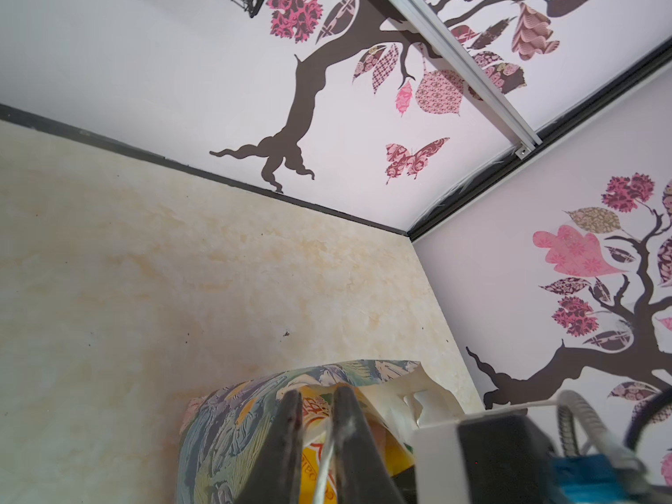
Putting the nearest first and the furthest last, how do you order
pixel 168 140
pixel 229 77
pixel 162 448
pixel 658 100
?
pixel 162 448 → pixel 229 77 → pixel 168 140 → pixel 658 100

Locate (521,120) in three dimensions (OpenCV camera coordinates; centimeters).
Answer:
(43.1, -28.8, 71.5)

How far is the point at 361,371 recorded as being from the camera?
9.17 inches

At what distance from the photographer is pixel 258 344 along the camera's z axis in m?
0.47

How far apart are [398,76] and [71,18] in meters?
0.51

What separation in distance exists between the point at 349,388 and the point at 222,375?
14.84 inches

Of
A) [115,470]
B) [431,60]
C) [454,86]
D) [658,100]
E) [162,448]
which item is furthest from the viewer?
[658,100]

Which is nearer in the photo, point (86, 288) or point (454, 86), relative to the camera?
point (86, 288)

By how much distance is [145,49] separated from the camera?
15.60 inches

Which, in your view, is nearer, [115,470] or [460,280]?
[115,470]

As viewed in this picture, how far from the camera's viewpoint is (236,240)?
535mm

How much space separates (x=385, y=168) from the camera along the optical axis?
0.79m

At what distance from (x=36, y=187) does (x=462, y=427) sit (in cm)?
51.9

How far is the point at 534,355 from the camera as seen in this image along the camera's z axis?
80.7 centimetres

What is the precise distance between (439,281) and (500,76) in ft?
1.86

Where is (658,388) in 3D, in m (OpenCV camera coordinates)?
(0.647, 0.257, 0.657)

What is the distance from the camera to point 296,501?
0.08 m

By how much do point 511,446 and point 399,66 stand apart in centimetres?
59.3

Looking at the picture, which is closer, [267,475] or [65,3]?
[267,475]

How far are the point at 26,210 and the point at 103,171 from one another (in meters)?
0.11

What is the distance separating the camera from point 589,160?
2.506 ft

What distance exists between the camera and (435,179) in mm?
902

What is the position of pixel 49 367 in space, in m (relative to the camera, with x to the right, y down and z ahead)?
(-0.299, 0.112, 0.296)
